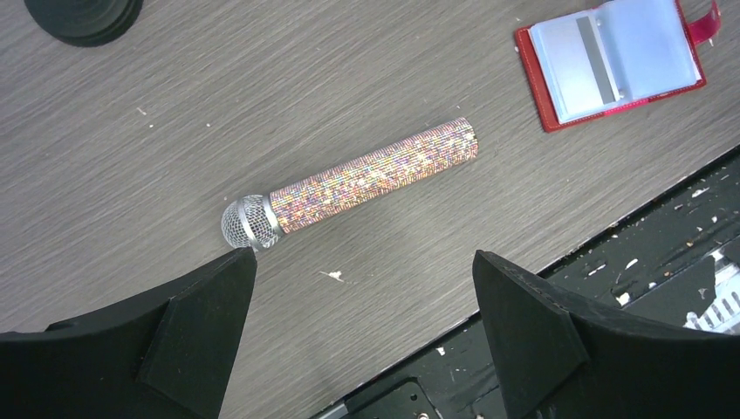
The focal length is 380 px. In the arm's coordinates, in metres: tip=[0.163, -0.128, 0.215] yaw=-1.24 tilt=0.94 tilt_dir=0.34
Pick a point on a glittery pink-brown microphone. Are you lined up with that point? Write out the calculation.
Glittery pink-brown microphone: pixel (260, 217)
Spot straight below the gripper: (368, 245)
Gap right in the picture ≈ -0.088 m
Gap up in the picture ≈ 0.024 m
Picture right, in the arm's axes = (cos(yaw), sin(yaw)) = (cos(-1.24), sin(-1.24)) = (0.325, -0.946)
Picture up, in the arm's axes = (-sin(yaw), cos(yaw)) = (0.946, 0.325)
Move = gap right × picture right + gap up × picture up = -0.088 × (0.325, -0.946) + 0.024 × (0.946, 0.325) = (-0.006, 0.091) m
Goal = tip + move = (0.163, -0.128) + (-0.006, 0.091) = (0.157, -0.037) m
Distance to move = √((-0.006)² + 0.091²) = 0.091 m
Lined up (within 0.02 m)? 0.091 ≥ 0.02, so no
